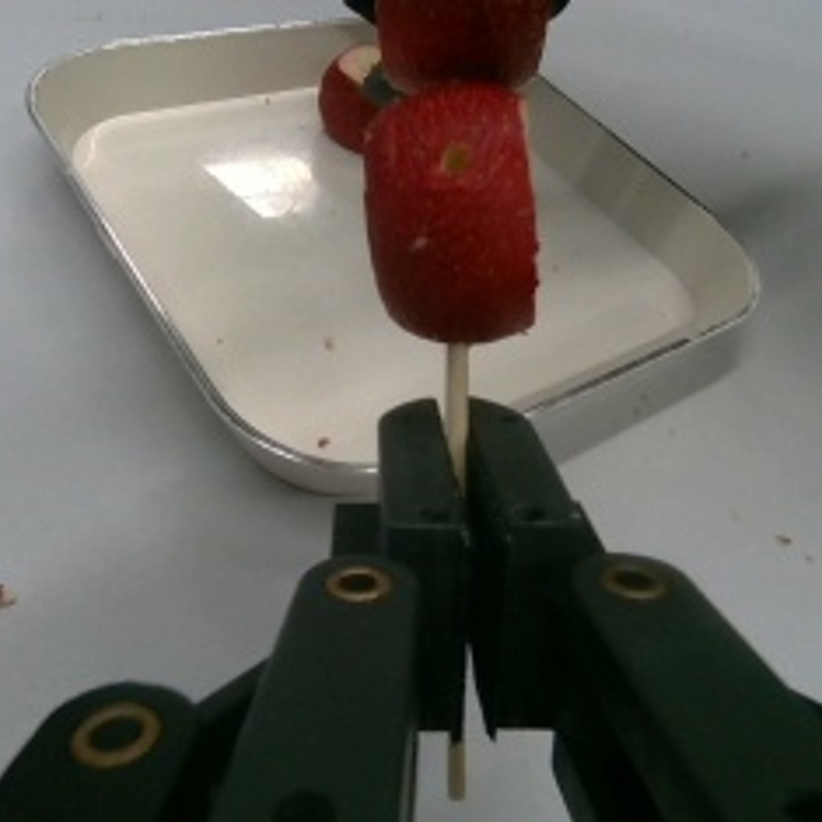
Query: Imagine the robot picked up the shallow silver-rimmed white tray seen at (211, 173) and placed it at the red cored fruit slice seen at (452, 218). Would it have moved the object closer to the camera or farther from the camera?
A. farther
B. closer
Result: B
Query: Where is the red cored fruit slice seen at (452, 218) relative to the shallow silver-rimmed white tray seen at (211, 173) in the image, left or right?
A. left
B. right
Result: B
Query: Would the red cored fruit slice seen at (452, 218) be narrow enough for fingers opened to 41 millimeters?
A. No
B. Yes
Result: B
